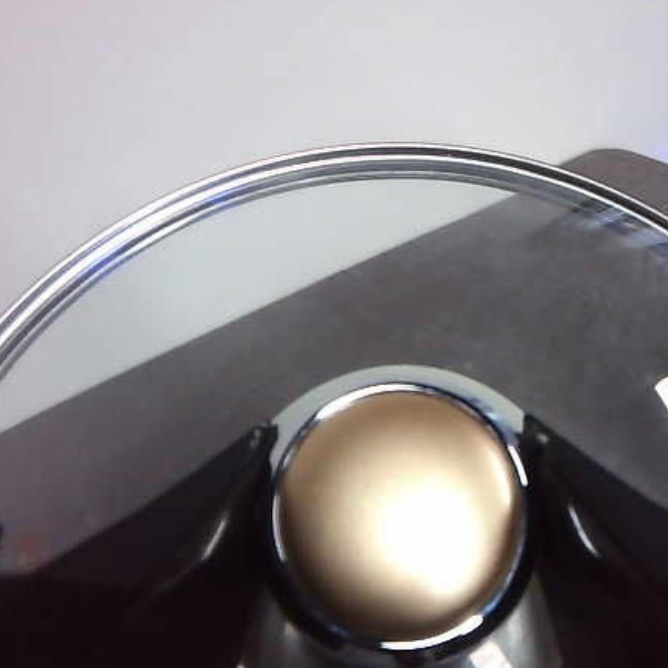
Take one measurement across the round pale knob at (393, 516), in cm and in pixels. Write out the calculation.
Physical size ≈ 3.6 cm
Edge pixels: (274, 516), (521, 516)
Size in the image = 521 − 274 = 247 px
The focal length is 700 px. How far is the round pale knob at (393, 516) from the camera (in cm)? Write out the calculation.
Distance = focal length × physical size / size in the image = 700 × 3.6 / 247 = 10.2 cm
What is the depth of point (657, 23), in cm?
113.8
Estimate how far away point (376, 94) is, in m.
0.884
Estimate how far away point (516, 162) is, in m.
0.206
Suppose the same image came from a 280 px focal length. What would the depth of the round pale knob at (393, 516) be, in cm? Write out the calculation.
Distance = focal length × physical size / size in the image = 280 × 3.6 / 247 = 4.1 cm
